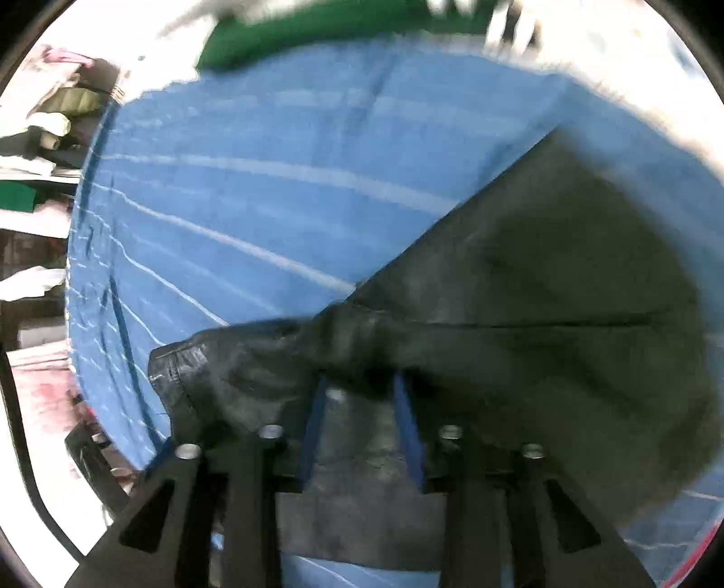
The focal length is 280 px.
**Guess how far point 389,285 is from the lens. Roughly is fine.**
about 13 cm

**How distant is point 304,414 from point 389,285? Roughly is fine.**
about 7 cm

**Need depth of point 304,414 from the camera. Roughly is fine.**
about 8 cm

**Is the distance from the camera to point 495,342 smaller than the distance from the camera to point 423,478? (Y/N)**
N

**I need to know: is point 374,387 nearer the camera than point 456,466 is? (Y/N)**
N

